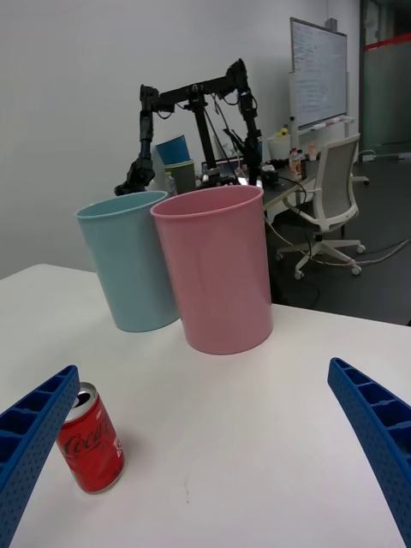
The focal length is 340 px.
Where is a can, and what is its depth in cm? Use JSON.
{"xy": [91, 449], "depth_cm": 31.9}
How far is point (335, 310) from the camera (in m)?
2.060
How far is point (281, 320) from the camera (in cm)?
56.6
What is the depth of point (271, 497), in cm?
30.8
